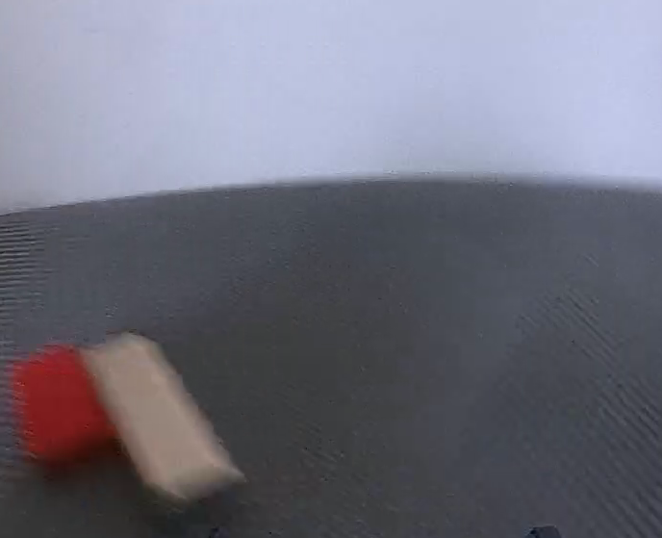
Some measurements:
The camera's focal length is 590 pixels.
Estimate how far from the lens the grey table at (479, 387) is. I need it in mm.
239 mm
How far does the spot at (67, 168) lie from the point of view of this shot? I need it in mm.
401 mm
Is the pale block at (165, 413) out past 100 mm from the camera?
yep
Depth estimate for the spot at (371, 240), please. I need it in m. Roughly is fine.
0.34 m
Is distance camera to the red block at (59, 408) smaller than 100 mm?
nope
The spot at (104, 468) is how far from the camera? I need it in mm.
215 mm
